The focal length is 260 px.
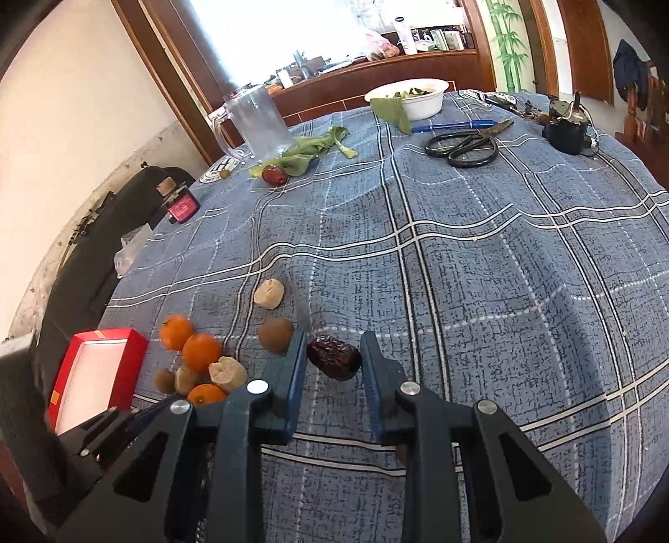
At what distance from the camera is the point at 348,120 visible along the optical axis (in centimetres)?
43.7

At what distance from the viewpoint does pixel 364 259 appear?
0.658ft

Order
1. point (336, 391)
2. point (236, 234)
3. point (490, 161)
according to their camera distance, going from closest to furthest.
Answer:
point (336, 391) < point (490, 161) < point (236, 234)

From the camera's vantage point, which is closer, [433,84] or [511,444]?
[511,444]

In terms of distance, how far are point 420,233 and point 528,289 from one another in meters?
0.090

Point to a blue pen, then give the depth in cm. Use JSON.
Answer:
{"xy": [452, 125], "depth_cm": 29.2}

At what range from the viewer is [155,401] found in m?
0.181

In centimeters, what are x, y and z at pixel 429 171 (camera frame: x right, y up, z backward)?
(10.6, 11.2, -24.9)

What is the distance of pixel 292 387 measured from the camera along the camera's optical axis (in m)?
0.079

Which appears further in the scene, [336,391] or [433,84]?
[433,84]

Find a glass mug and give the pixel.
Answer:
(259, 121)

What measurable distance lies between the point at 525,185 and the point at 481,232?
0.089 meters

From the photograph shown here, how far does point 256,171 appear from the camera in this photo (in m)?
0.409

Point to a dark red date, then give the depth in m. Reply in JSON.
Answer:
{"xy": [335, 358], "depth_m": 0.109}

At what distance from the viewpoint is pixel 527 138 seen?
0.746 feet

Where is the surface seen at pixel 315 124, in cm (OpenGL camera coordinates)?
(-3.3, 31.9, -47.6)

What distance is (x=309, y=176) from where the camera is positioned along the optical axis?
0.332 metres

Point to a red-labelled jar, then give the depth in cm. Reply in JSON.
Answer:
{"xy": [180, 205], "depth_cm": 40.5}

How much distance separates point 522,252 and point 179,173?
4.889 ft

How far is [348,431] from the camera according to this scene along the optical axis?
0.404 ft

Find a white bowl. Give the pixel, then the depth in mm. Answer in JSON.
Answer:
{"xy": [415, 102], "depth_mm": 308}

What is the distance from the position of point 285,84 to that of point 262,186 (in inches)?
30.03
